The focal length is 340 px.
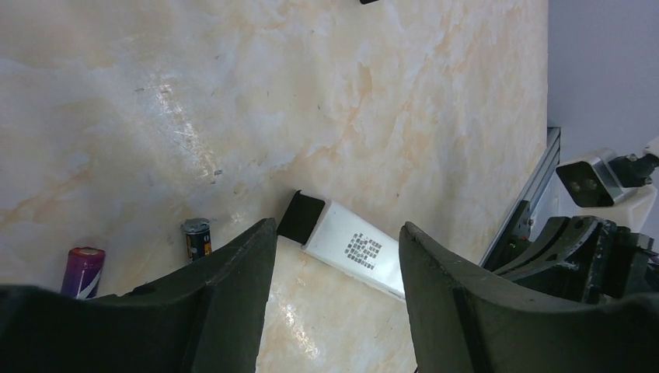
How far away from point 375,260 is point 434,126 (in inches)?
5.58

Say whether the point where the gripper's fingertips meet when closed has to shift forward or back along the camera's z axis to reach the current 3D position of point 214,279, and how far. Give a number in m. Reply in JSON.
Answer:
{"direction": "back", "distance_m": 0.067}

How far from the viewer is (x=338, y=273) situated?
22.0cm

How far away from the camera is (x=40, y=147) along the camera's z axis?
0.105 m

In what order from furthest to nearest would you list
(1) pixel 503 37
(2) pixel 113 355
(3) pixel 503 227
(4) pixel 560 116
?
(4) pixel 560 116, (3) pixel 503 227, (1) pixel 503 37, (2) pixel 113 355

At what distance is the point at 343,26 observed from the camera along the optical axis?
19.2cm

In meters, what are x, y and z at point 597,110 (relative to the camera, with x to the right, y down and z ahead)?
(0.445, -0.128, 0.561)

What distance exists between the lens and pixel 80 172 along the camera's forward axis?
0.113m

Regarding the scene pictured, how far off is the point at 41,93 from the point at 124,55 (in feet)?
0.093

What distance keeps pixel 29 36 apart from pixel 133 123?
3.6 centimetres

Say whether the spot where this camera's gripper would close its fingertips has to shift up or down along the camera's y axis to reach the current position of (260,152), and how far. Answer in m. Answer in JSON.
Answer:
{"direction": "up", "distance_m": 0.036}

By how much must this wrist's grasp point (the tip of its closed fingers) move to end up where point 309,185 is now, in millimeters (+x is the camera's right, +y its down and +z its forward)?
(-14, -20, 42)

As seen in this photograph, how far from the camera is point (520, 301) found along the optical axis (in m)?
0.066

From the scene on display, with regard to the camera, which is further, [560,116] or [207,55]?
[560,116]

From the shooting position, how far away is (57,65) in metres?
0.105

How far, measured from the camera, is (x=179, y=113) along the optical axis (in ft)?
0.440

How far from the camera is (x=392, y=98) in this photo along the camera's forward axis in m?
0.236

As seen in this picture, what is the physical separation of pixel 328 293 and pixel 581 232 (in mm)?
183

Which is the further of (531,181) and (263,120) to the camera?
(531,181)

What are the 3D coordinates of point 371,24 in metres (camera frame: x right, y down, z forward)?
(0.023, -0.102, 0.209)

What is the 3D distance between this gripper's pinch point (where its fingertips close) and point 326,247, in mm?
24

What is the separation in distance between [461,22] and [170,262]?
0.296 m

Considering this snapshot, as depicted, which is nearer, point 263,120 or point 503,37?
point 263,120

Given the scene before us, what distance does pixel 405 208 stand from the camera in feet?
0.886

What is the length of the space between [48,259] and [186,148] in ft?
0.195

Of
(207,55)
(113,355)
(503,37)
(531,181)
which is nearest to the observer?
(113,355)

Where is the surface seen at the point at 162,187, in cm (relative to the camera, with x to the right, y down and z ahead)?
(-6.9, 0.0, 13.3)
